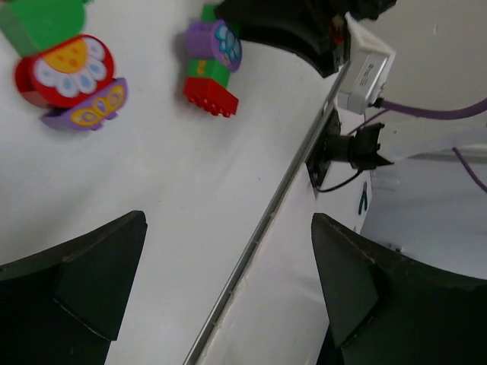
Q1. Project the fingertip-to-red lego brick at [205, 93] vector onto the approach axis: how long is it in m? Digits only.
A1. 0.179

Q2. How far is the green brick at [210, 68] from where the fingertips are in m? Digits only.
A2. 0.202

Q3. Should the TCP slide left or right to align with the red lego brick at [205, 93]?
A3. left

